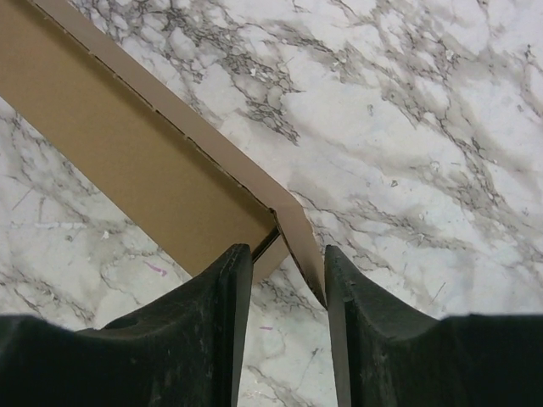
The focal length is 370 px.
- Verify: point (434, 266) has smaller depth from the camera than point (114, 175).
- No
- Would you say the box near (133, 144) lies more than 0.4 m from where the camera is?
- No
- How far would I have to move to get from point (506, 365) to the box near (133, 144) in a straight line? Tell me briefly.
- Looks like 0.188 m.
- closest to cam between point (506, 365) and point (143, 288)? Answer in a sentence.
- Point (506, 365) is in front.
- Find the distance between point (324, 183) and the camera. Tell me briefly.
- Roughly 0.362 m from the viewpoint.
